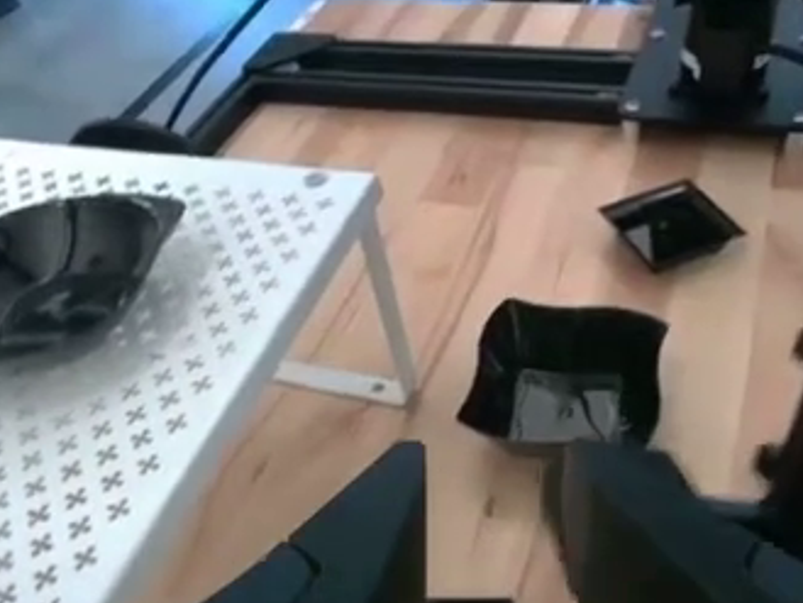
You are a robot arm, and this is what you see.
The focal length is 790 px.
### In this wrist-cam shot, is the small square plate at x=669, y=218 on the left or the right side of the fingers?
Right.

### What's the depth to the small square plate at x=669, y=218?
47.0 centimeters.

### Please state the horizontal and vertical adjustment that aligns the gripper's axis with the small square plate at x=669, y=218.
13.3 centimeters to the right, 3.5 centimeters down.

